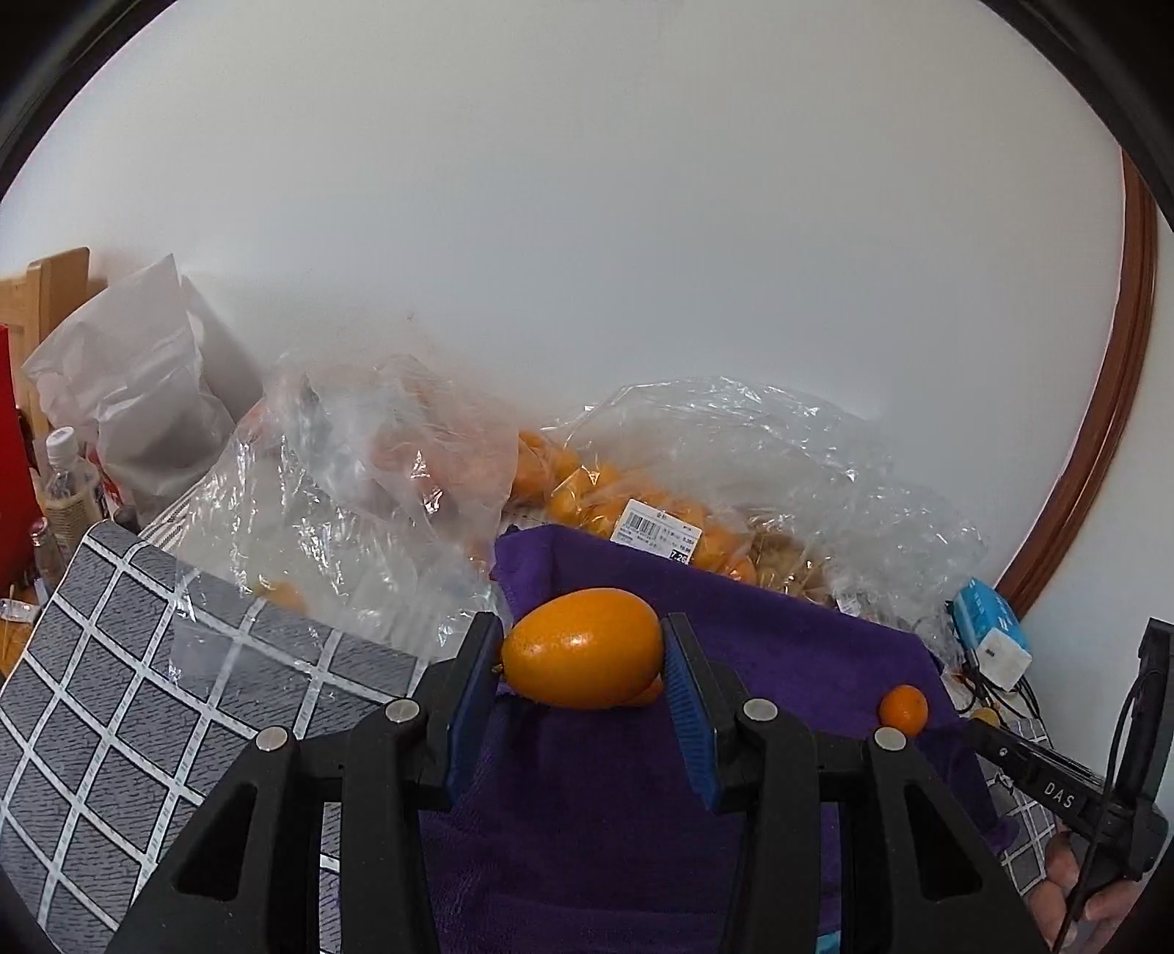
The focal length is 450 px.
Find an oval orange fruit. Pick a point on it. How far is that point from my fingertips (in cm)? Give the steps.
Where the fingertips would meet: pixel (578, 626), depth ≈ 13.1 cm
Oval orange fruit: pixel (584, 648), depth ≈ 10.0 cm
Forward = object depth - fingertip depth = 10.0 - 13.1 = -3.1 cm
Right of the fingertips ≈ 0.1 cm
Down from the fingertips ≈ -0.3 cm
Distance = sqrt(forward^2 + right^2 + down^2) = sqrt((-3.1)^2 + 0.1^2 + (-0.3)^2) = 3.1 cm
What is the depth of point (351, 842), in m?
0.043
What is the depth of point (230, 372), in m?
0.373
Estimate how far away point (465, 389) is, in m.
0.382
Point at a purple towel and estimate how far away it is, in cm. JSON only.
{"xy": [771, 661], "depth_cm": 26.9}
